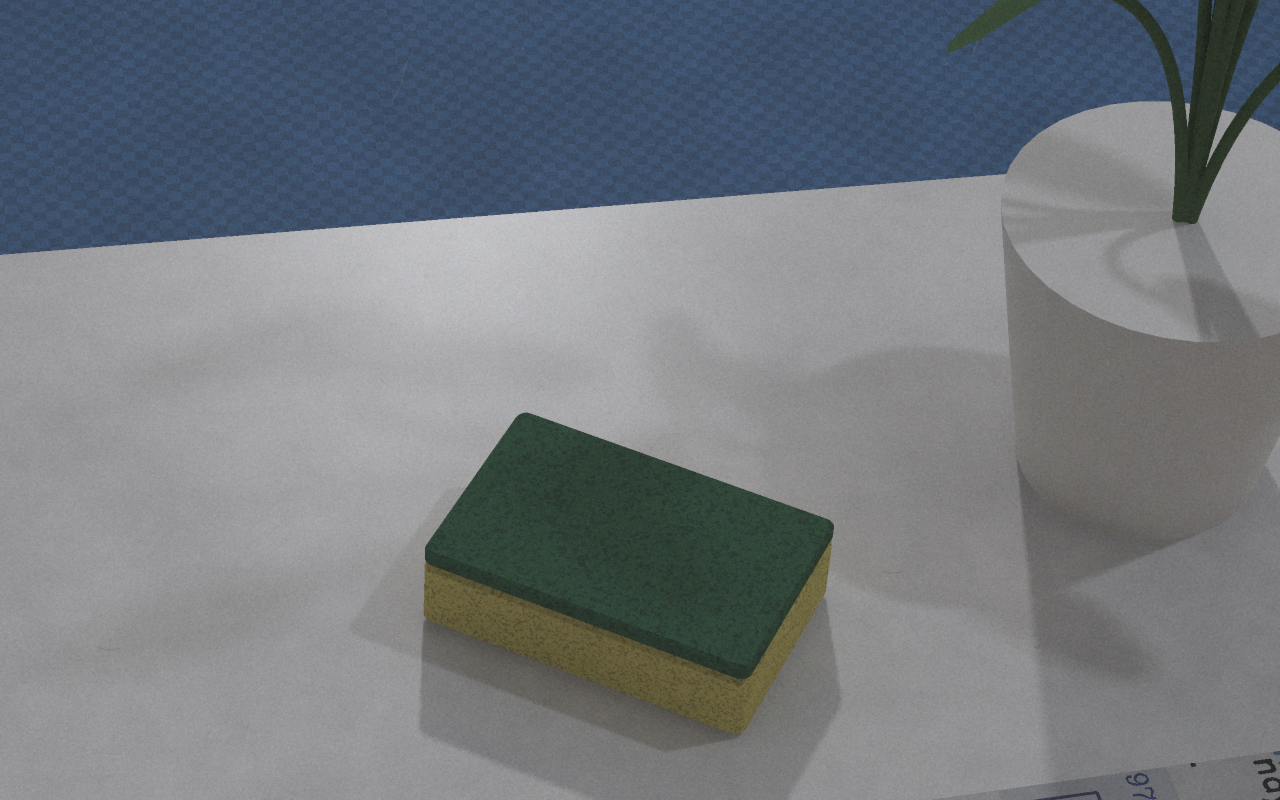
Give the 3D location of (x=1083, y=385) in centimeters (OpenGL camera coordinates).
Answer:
(13.4, 0.4, -116.3)

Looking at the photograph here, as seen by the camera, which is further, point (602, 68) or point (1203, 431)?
point (602, 68)

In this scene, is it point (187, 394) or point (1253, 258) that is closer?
point (1253, 258)

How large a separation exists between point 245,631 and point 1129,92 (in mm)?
1348

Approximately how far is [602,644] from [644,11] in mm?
1344

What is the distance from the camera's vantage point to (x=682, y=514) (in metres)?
1.164

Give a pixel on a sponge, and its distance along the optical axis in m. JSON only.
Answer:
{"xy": [628, 571], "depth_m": 1.145}

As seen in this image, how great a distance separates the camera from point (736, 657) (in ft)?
3.682

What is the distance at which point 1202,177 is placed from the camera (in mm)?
1156

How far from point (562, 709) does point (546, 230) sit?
216mm

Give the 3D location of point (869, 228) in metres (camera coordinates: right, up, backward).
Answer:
(0.078, 0.058, -1.311)

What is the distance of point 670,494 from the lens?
3.837 feet

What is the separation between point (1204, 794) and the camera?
1135mm

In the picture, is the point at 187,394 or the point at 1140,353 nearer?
the point at 1140,353

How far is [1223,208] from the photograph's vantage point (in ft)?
3.852

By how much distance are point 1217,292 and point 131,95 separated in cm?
131.2

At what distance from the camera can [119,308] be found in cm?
126.2

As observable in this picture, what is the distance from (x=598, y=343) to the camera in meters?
1.262
